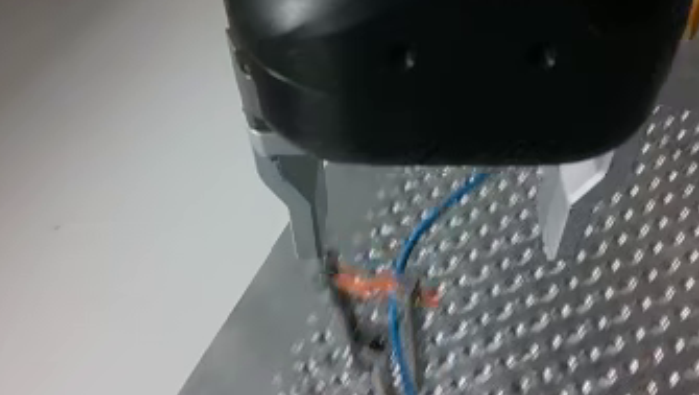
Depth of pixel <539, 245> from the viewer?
15.0 inches

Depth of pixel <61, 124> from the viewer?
66.1 inches

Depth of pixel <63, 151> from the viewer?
63.3 inches

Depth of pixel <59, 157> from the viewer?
62.8 inches

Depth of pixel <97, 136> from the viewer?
64.2 inches

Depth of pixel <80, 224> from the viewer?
56.7 inches

